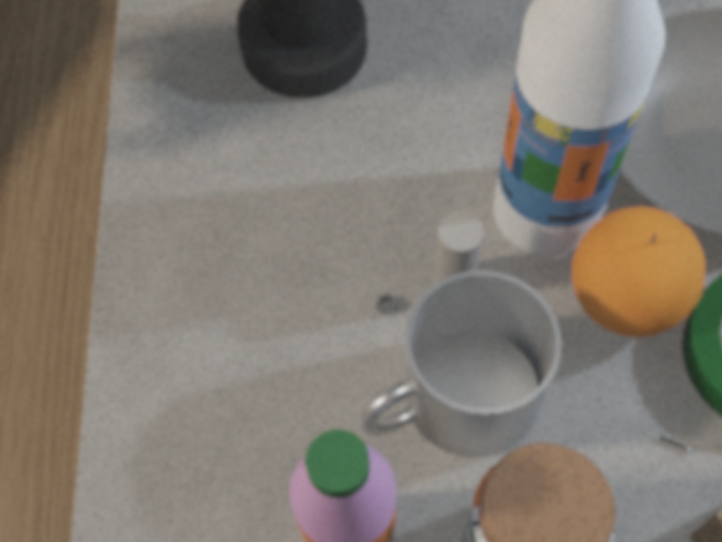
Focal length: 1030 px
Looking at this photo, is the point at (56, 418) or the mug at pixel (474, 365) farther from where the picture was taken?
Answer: The point at (56, 418)
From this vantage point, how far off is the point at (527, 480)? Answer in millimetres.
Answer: 524 mm
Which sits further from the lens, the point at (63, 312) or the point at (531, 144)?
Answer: The point at (63, 312)
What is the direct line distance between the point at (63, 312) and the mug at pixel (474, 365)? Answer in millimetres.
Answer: 876 mm
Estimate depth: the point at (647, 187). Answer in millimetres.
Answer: 708 mm
